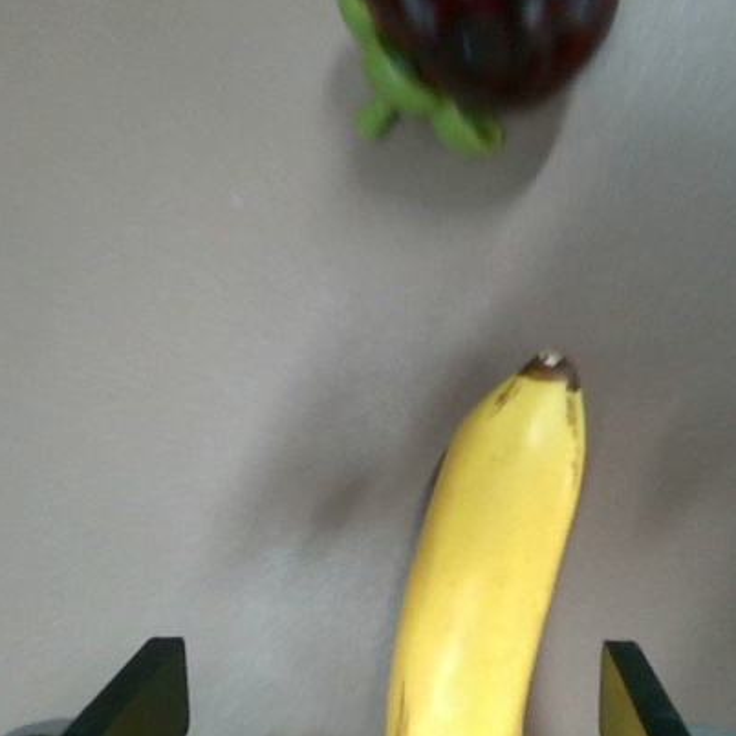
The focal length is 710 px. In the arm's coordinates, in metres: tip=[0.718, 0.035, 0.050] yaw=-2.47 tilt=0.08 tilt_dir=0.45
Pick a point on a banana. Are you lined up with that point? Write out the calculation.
Banana: at (489, 586)
Where the gripper would land: (404, 650)
Gap right in the picture ~ 0.022 m
Gap up in the picture ~ 0.018 m
Picture right, in the arm's axes = (cos(yaw), sin(yaw)) = (cos(-2.47), sin(-2.47)) = (-0.783, -0.622)
Picture up, in the arm's axes = (-sin(yaw), cos(yaw)) = (0.622, -0.783)
Move = gap right * picture right + gap up * picture up = 0.022 * (-0.783, -0.622) + 0.018 * (0.622, -0.783) = (-0.006, -0.028) m
Target = tip + move = (0.718, 0.035) + (-0.006, -0.028) = (0.712, 0.007) m
Length of the move = sqrt((-0.006)**2 + (-0.028)**2) = 0.029 m
Lined up (within 0.02 m)? 0.029 >= 0.02, so no
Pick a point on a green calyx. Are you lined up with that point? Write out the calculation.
Green calyx: at (403, 85)
Where the gripper would land: (404, 650)
Gap right in the picture ~ 0.003 m
Gap up in the picture ~ 0.139 m
Picture right, in the arm's axes = (cos(yaw), sin(yaw)) = (cos(-2.47), sin(-2.47)) = (-0.783, -0.622)
Picture up, in the arm's axes = (-sin(yaw), cos(yaw)) = (0.622, -0.783)
Move = gap right * picture right + gap up * picture up = 0.003 * (-0.783, -0.622) + 0.139 * (0.622, -0.783) = (0.084, -0.111) m
Target = tip + move = (0.718, 0.035) + (0.084, -0.111) = (0.802, -0.076) m
Length of the move = sqrt(0.084**2 + (-0.111)**2) = 0.139 m
Lined up (within 0.02 m)? 0.139 >= 0.02, so no
